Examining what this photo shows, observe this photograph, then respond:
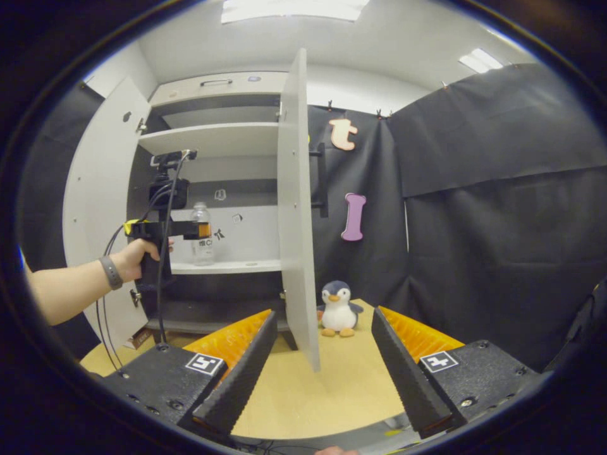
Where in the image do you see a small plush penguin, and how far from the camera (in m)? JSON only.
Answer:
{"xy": [338, 308], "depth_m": 0.721}

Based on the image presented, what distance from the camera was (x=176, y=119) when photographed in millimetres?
565

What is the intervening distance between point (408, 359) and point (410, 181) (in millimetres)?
1246

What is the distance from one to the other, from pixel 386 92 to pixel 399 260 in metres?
1.52

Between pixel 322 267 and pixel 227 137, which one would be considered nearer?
pixel 227 137

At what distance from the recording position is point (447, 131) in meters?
0.76

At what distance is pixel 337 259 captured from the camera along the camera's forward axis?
111.9 cm

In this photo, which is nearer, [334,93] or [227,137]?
[227,137]

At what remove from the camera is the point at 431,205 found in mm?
958

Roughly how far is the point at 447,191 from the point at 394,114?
738 millimetres

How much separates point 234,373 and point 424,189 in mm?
1213

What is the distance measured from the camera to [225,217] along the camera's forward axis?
75.6 centimetres

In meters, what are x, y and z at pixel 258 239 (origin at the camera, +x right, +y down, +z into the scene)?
(-0.176, 0.052, 0.783)

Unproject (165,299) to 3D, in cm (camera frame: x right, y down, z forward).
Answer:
(-59.5, 34.1, 66.6)

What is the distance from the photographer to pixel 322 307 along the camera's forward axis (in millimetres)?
789

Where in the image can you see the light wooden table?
(324, 392)

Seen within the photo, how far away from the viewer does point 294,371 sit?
0.48m

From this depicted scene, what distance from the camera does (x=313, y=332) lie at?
29.4 cm

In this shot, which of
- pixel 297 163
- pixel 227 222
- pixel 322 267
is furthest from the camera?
pixel 322 267
